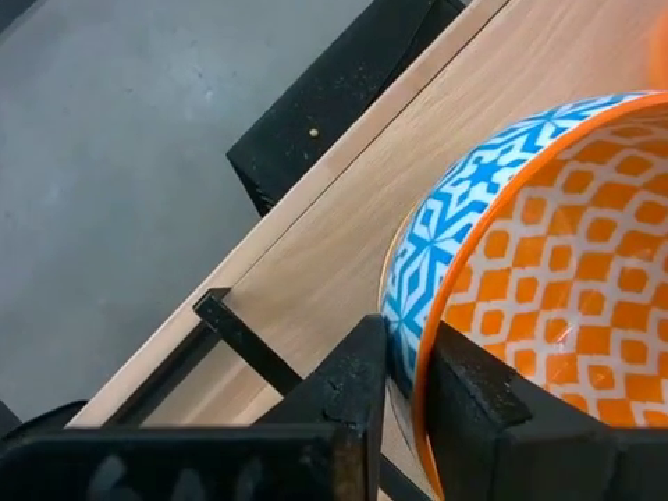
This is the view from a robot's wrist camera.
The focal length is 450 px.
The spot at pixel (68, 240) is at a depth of 124 cm.
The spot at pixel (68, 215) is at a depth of 124 cm.
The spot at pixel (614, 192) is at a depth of 14 cm.
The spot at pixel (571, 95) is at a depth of 22 cm.
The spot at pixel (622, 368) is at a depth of 14 cm.
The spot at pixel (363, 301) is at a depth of 22 cm.
